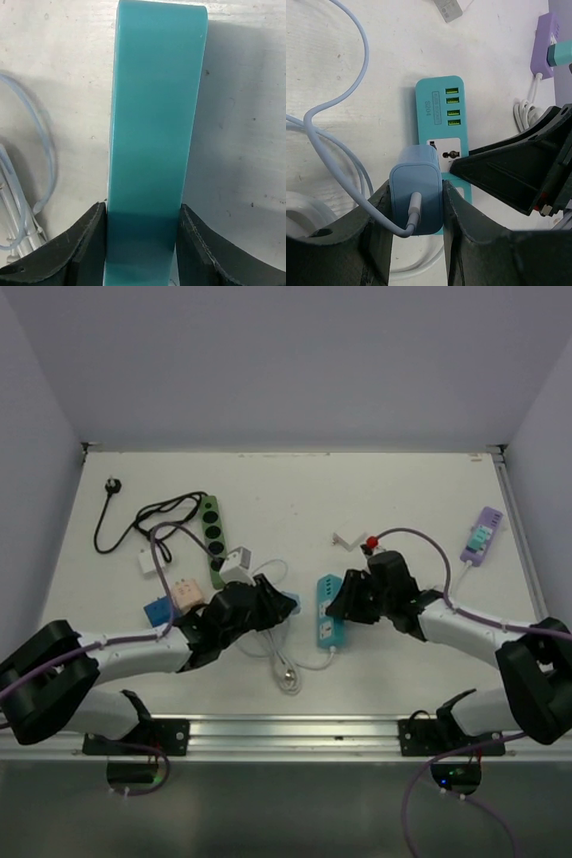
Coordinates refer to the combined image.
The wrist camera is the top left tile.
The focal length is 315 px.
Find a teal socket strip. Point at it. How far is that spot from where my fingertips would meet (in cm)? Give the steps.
Where the fingertips would meet: pixel (142, 211), depth ≈ 14.9 cm
Teal socket strip: pixel (155, 97), depth ≈ 11.6 cm
Ahead = object depth - fingertip depth = 11.6 - 14.9 = -3.3 cm
Right of the fingertips ≈ 0.5 cm
Down from the fingertips ≈ -4.6 cm
Total distance = √(ahead² + right² + down²) = √((-3.3)² + 0.5² + (-4.6)²) = 5.7 cm
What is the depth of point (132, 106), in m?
0.117
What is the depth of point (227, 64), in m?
0.143
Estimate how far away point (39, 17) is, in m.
0.196
